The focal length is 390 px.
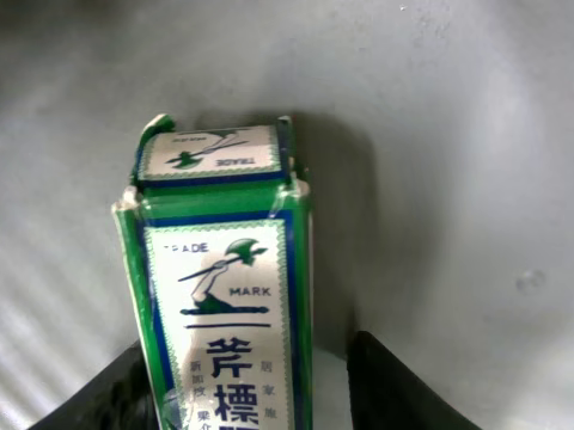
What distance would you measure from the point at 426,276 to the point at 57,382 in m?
0.106

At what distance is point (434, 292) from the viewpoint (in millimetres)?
99

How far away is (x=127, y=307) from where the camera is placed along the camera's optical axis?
0.326 ft

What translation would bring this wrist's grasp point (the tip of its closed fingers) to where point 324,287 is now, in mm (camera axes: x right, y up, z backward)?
(17, 16, -4)

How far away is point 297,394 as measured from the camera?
75mm

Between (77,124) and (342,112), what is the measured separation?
6.0 centimetres

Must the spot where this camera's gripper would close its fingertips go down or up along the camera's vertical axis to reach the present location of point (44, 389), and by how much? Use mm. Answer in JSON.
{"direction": "down", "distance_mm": 17}

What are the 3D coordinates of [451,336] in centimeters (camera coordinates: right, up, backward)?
(4.3, -3.2, -10.3)

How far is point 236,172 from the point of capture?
0.064 m

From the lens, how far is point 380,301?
0.327 feet

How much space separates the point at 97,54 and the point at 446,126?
0.078 metres

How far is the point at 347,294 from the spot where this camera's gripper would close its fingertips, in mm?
27

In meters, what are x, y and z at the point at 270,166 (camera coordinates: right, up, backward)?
(-0.003, 0.008, -0.064)

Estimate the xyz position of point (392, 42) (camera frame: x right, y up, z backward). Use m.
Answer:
(0.022, 0.036, -0.082)

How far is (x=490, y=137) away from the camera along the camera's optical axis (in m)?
0.088

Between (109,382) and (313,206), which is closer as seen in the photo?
(109,382)

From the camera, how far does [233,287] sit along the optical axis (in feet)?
0.217

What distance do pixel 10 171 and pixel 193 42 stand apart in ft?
0.176

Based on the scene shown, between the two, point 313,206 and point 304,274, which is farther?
point 313,206

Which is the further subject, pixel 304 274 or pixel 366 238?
pixel 366 238

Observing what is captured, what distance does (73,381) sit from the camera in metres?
0.107

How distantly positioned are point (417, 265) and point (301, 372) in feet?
0.135

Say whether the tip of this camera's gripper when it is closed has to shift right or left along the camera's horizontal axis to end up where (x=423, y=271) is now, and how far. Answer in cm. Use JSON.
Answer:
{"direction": "right", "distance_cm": 4.1}

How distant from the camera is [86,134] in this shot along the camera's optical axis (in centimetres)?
8.6
